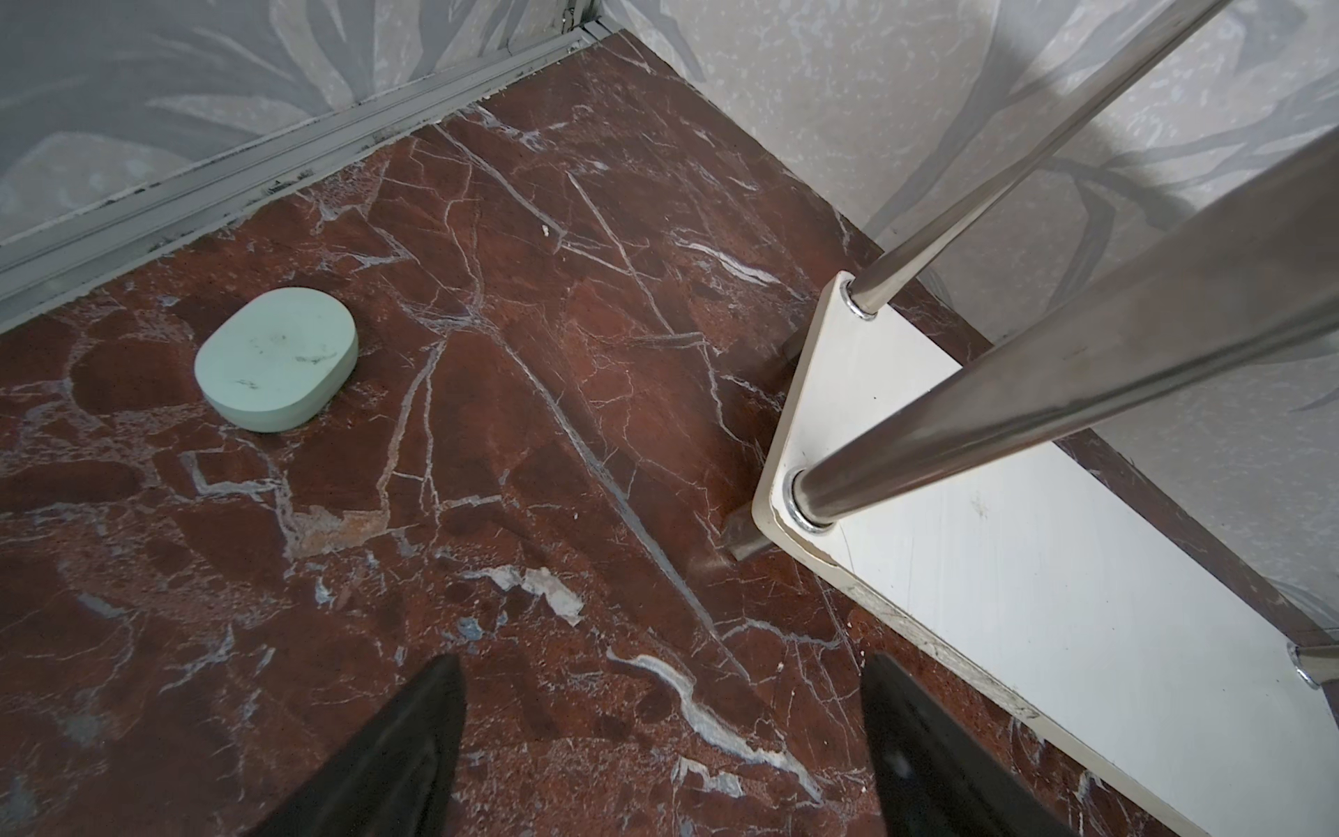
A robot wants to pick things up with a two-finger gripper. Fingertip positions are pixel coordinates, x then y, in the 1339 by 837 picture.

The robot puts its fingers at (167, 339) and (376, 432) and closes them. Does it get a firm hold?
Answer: Yes

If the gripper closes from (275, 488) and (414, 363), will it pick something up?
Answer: No

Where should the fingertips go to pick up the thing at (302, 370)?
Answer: [[217, 446], [372, 331]]

